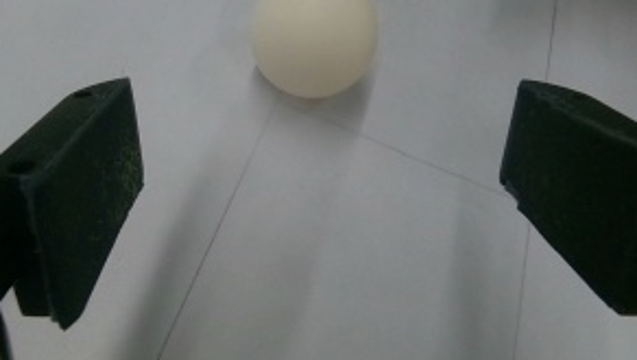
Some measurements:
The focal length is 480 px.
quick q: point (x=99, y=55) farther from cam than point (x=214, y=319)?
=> yes
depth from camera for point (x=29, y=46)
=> 144 millimeters
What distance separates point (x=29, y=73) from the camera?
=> 141 millimeters
